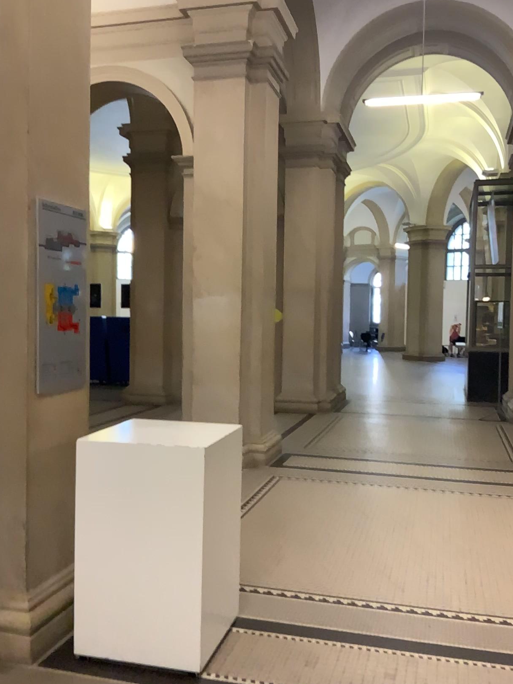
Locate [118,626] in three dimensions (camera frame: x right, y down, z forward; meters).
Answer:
(-0.61, 1.26, 3.02)

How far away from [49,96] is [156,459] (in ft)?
5.74

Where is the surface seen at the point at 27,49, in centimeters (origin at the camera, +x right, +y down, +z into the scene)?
(-103, -131, 303)

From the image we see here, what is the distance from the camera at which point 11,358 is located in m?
3.11

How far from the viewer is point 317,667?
3015 millimetres

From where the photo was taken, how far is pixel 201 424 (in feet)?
10.0

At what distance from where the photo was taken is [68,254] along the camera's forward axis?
10.6ft

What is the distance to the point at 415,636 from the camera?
3.31 m

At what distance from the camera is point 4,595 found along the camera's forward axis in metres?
3.09

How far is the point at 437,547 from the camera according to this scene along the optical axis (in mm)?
4493

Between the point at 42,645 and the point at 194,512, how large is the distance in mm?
1002

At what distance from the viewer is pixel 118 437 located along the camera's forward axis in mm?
2993

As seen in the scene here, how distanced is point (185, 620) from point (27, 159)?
7.02 ft

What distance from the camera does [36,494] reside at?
317 cm

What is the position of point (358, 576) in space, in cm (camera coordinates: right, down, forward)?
(61, 140, 404)

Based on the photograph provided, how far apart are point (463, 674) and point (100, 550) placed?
1.69 m

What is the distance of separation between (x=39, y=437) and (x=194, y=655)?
1.20m
